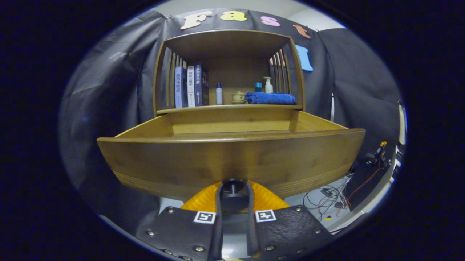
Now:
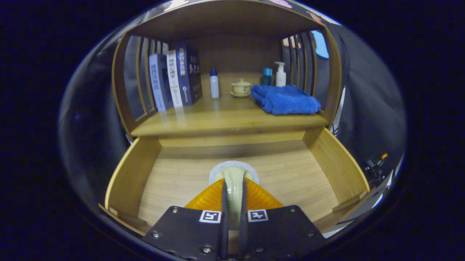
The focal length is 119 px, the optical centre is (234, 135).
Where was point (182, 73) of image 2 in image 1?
[197, 82]
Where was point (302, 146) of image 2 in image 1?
[287, 131]
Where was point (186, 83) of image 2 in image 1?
[200, 90]
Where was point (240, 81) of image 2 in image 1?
[238, 92]
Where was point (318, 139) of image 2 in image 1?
[298, 122]
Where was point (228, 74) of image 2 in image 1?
[229, 89]
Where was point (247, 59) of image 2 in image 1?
[243, 77]
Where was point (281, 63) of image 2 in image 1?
[268, 78]
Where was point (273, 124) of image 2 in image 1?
[255, 106]
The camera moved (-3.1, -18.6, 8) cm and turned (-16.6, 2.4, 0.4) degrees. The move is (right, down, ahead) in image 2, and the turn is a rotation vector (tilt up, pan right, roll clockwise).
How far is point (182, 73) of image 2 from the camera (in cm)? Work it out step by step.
In image 1: (197, 82)
Lens distortion: too large to triangulate
Depth ~ 30.7 cm
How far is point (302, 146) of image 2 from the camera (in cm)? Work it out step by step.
In image 1: (287, 131)
Lens distortion: too large to triangulate
Depth ~ 34.2 cm
